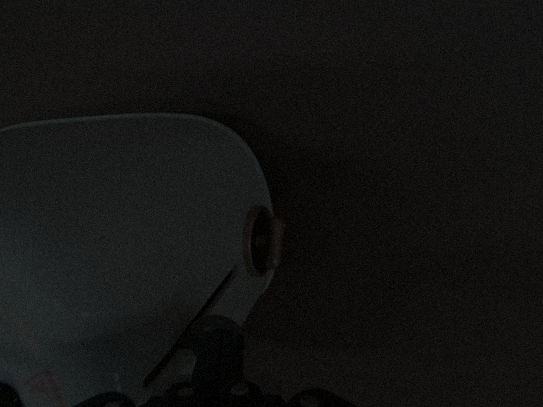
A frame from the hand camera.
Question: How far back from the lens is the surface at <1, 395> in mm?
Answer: 192 mm.

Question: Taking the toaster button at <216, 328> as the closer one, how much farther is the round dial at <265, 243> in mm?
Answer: 74 mm.

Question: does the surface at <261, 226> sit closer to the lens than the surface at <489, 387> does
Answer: Yep.

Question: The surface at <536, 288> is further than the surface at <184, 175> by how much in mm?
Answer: 48 mm.

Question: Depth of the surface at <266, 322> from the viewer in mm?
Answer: 312 mm.

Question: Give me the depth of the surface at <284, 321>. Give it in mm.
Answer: 307 mm.

